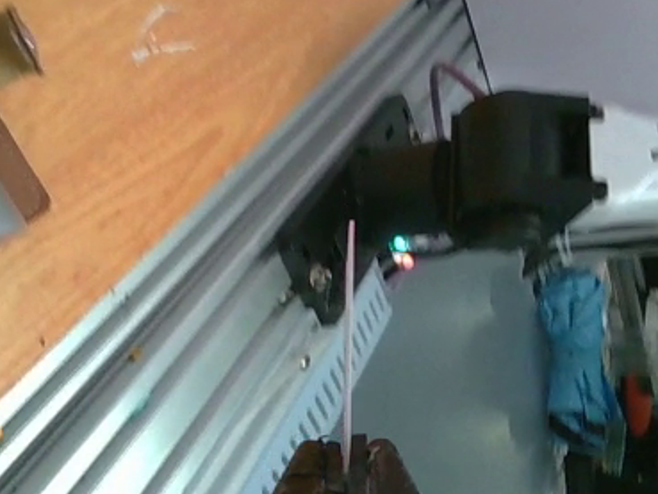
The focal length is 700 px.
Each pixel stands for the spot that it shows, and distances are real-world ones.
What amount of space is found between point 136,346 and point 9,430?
66 millimetres

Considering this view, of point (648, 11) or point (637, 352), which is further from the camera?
point (637, 352)

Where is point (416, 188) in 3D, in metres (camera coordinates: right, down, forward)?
(0.053, -0.036, 0.423)

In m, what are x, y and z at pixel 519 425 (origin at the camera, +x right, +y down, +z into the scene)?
(0.194, 0.181, 0.709)

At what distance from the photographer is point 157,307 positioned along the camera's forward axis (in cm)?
32.2

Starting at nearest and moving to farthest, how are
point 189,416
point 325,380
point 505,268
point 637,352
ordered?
1. point 189,416
2. point 325,380
3. point 505,268
4. point 637,352

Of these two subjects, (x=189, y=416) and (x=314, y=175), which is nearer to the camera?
(x=189, y=416)

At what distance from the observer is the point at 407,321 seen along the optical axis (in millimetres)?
523

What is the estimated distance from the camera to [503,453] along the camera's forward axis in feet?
2.179

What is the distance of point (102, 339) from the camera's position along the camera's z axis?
29.4 centimetres

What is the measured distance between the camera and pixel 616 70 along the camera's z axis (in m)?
0.666

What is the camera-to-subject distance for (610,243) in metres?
0.711

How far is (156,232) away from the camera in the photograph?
320 millimetres

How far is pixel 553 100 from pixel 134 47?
0.224 metres

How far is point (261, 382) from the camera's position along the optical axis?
0.370 m

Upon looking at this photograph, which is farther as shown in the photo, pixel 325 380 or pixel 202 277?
pixel 325 380

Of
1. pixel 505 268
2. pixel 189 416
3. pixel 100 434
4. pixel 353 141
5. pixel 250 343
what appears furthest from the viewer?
pixel 505 268

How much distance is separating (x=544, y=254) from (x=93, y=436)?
590 millimetres

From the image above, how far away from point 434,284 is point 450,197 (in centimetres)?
16.8

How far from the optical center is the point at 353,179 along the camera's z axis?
0.445 meters

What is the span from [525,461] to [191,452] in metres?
0.486

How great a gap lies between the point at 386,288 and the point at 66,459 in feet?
0.882

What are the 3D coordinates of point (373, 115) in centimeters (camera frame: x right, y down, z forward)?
(3.2, -9.4, 49.6)
